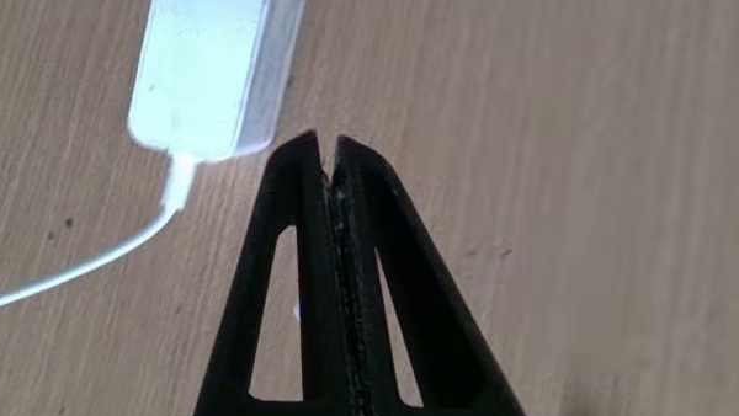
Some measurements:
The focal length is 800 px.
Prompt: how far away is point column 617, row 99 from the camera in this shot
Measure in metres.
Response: 0.23m

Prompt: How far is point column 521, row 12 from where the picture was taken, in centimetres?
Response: 24cm

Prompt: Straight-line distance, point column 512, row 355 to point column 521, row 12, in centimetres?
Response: 10cm

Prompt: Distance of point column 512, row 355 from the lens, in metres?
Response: 0.22m

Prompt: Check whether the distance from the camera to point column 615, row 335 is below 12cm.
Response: No

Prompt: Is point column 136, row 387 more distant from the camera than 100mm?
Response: Yes

